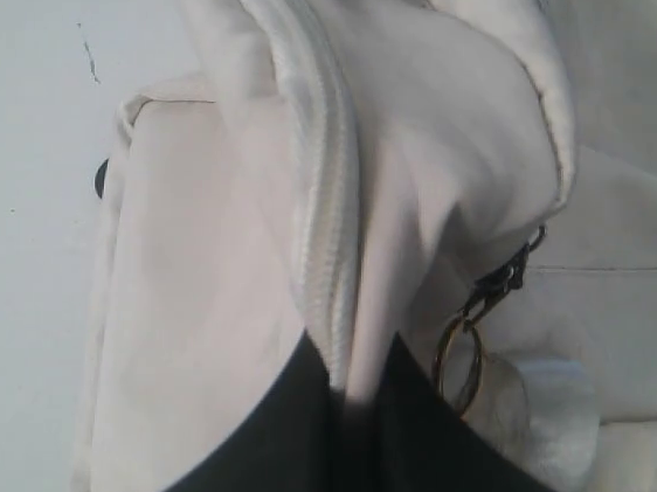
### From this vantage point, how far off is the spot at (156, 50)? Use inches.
14.6 inches

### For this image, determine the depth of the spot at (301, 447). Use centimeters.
7.5 centimeters

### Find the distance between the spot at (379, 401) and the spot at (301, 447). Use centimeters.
1.6 centimeters

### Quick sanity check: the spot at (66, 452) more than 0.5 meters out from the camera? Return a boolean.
false

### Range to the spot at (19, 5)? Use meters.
0.353 meters

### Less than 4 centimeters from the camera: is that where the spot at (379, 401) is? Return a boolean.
false

